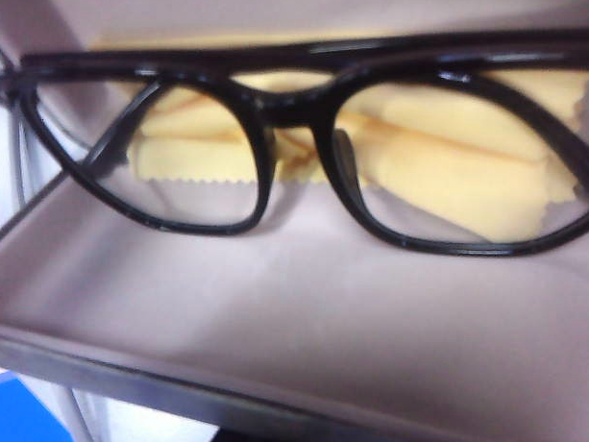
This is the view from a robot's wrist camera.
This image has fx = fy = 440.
> How far from the camera would you say the spot at (63,430) is? Round it. Say it as you would aloud.
Sixteen centimetres.
> The spot at (329,95) or the spot at (77,414), farther from camera?
The spot at (77,414).
> The spot at (319,281) closer than 5.7 centimetres to the lens? Return a boolean.
False
> What distance is the spot at (450,265) from the camera at? Round it. Say it as you would aloud.
Ten centimetres.
